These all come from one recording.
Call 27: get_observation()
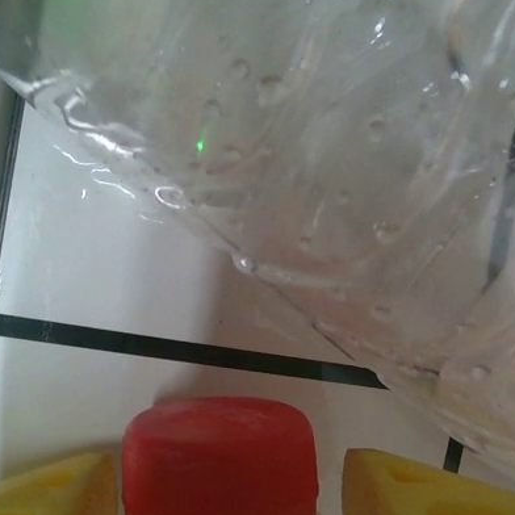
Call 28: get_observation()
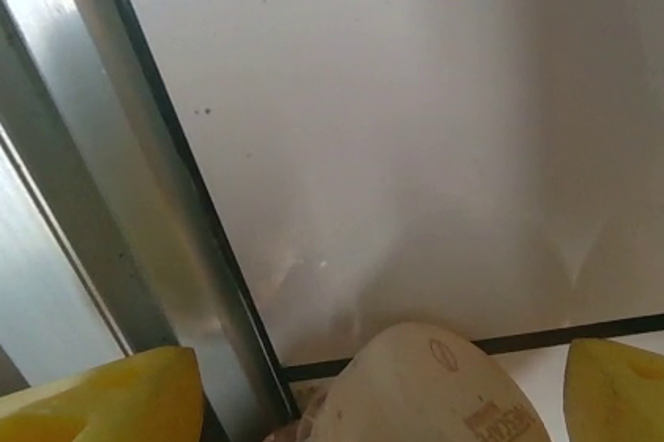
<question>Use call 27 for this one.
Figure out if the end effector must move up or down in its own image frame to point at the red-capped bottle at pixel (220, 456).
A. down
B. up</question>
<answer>B. up</answer>
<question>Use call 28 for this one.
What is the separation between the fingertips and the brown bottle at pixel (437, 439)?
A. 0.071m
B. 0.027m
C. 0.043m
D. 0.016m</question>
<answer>D. 0.016m</answer>
